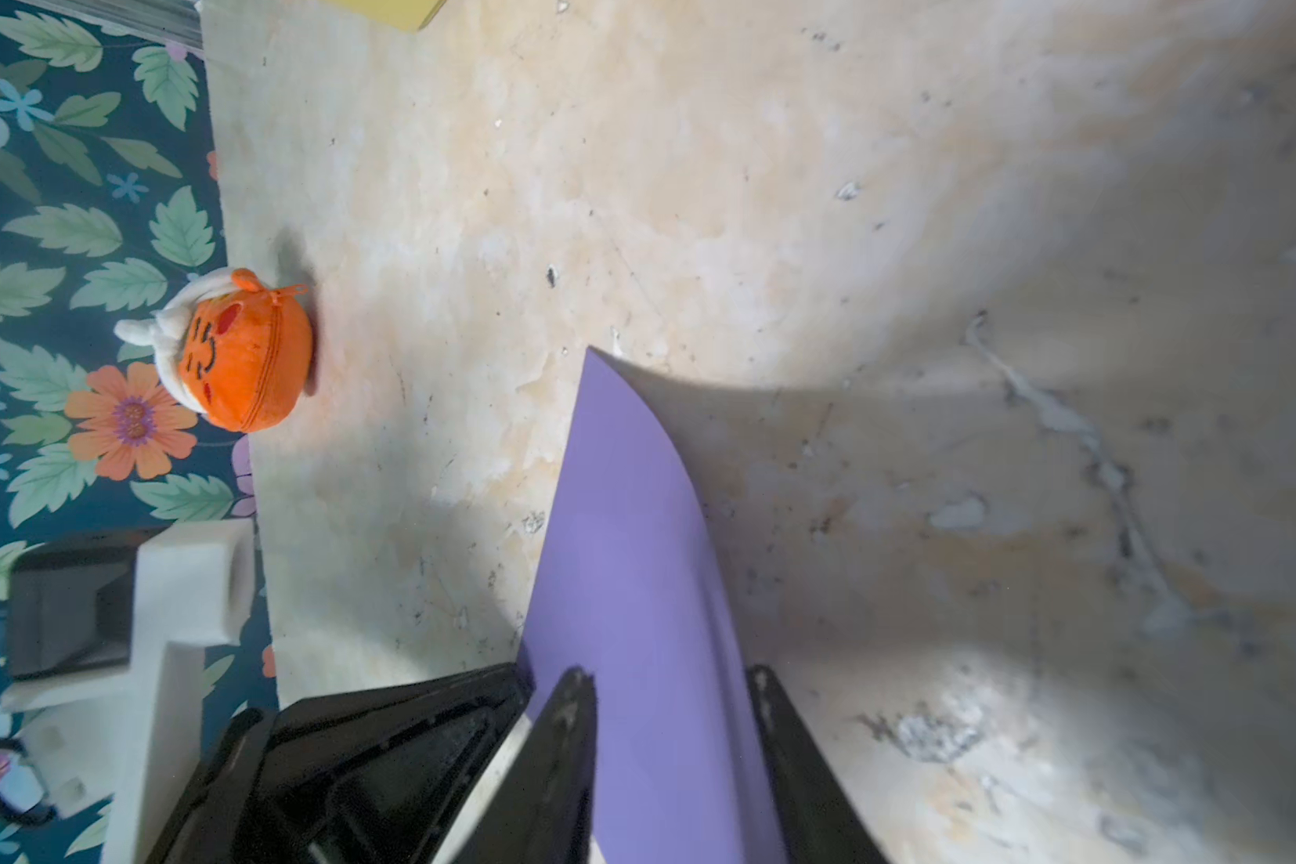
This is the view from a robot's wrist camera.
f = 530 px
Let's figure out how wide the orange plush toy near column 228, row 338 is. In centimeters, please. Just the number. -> 10.1
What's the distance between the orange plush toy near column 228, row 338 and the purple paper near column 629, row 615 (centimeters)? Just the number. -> 30.0
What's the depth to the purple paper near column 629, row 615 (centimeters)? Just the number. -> 16.9
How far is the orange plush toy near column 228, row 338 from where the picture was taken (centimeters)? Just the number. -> 31.2
